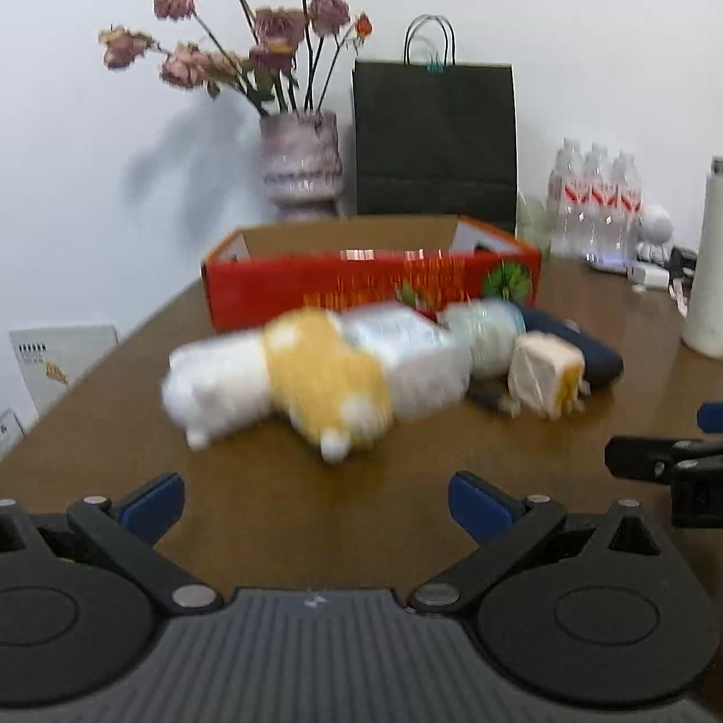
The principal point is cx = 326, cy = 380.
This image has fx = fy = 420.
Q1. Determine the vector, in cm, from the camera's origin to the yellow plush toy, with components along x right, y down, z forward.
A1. (0.6, 0.8, 21.1)

